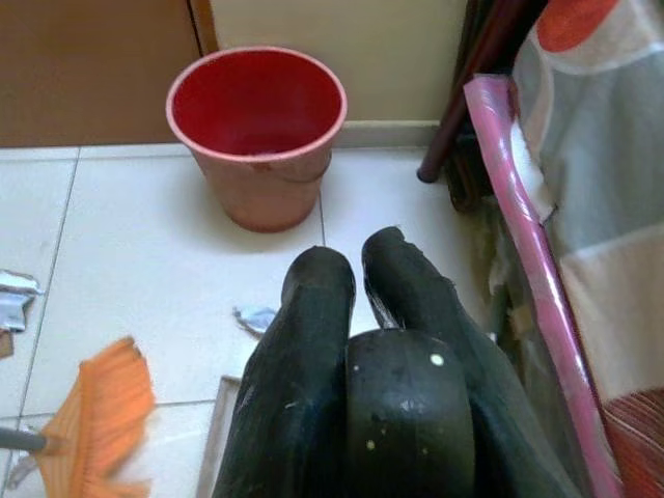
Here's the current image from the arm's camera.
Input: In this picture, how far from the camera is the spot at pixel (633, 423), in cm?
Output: 40.1 centimeters
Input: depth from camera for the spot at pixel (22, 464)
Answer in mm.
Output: 679 millimeters
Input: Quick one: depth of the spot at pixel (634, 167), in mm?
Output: 413 millimeters
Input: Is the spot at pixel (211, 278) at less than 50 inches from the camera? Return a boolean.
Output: true
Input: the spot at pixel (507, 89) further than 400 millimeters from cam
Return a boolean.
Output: true
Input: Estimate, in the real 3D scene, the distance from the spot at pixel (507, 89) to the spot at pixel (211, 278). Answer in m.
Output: 0.628 meters
